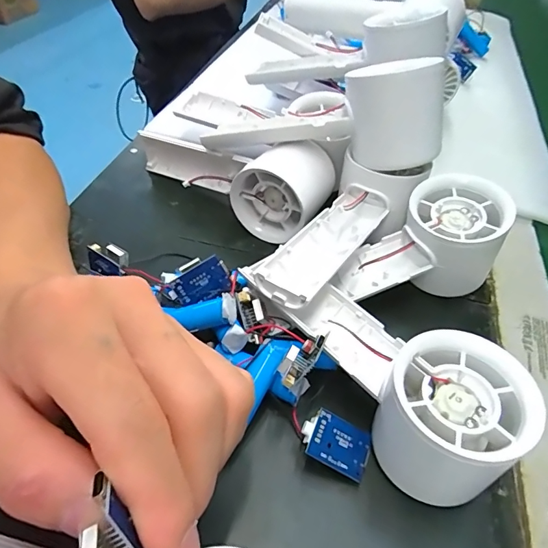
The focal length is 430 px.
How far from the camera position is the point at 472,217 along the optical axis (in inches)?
10.16

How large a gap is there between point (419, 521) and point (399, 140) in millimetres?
198

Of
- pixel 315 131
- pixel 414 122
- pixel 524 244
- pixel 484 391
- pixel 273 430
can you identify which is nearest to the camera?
pixel 484 391

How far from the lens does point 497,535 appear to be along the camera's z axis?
0.185 m

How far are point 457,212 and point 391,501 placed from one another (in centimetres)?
16.6

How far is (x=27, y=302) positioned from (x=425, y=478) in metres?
0.171

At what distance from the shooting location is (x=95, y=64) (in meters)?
2.029

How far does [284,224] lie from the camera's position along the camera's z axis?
11.74 inches

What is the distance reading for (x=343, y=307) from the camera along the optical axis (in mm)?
234

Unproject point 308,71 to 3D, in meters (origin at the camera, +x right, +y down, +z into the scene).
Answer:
(0.028, -0.164, 0.350)

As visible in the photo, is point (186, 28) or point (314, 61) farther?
point (186, 28)

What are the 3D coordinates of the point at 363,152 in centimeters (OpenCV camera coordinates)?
(5.6, -7.5, 26.7)

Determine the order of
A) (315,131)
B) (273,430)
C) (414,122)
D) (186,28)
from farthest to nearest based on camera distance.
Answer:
(186,28), (315,131), (414,122), (273,430)

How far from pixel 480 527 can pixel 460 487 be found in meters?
0.021

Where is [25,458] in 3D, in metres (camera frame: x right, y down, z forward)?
(-0.064, 0.047, 0.110)

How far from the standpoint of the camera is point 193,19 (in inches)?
31.75

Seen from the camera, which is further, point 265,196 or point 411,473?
point 265,196

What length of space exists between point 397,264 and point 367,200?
1.87 inches

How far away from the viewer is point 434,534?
18.4 centimetres

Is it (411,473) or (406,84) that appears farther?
(406,84)

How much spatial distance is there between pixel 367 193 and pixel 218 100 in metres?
0.176

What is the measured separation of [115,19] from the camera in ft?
6.659

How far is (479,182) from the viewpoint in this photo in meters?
0.258
